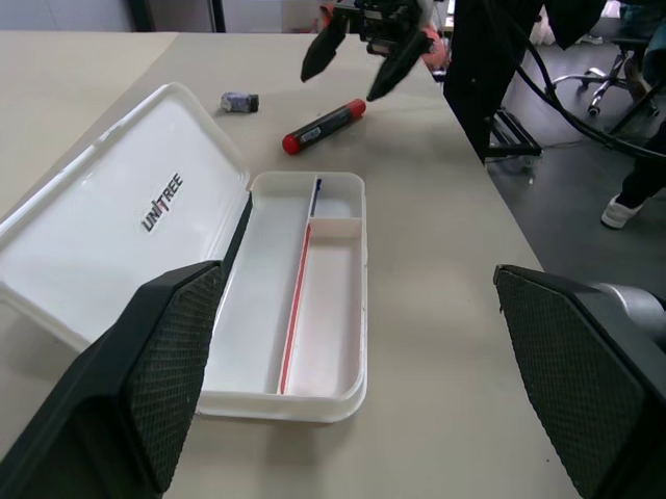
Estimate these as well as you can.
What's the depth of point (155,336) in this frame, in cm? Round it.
6 centimeters
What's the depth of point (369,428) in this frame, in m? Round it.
0.18 meters
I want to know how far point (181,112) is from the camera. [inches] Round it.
10 inches
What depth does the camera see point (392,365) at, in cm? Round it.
20 centimeters
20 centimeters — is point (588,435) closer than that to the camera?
yes
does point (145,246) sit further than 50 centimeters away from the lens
no
